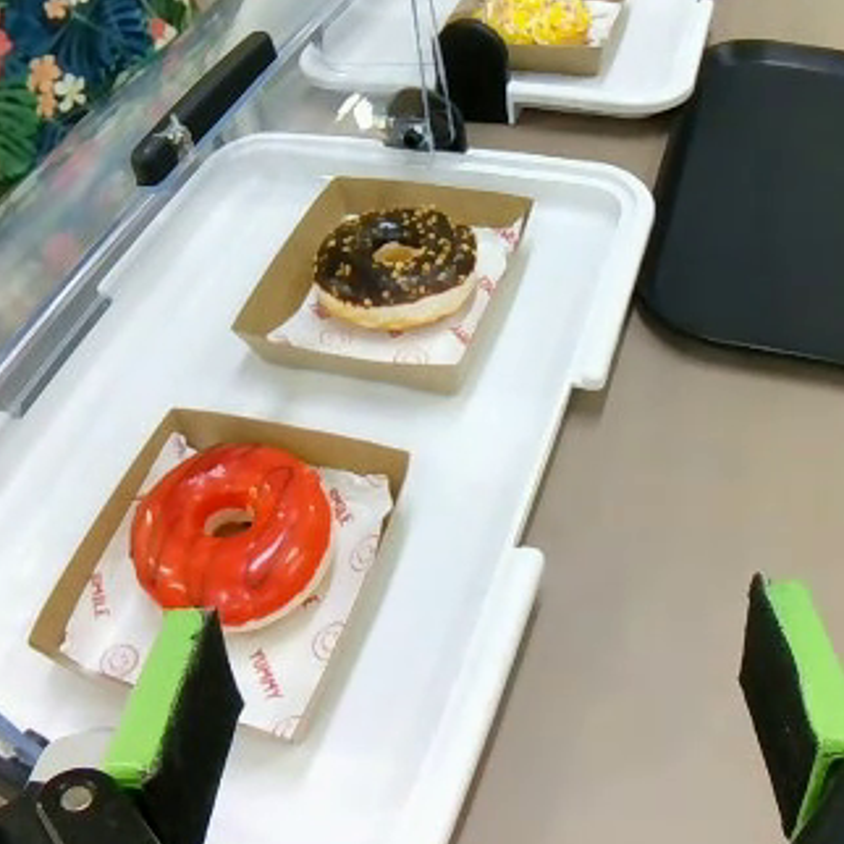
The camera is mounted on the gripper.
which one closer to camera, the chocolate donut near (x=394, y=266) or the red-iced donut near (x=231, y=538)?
the red-iced donut
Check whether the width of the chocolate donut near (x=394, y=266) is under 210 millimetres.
yep
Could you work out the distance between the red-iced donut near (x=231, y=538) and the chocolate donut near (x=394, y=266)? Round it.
approx. 19 centimetres
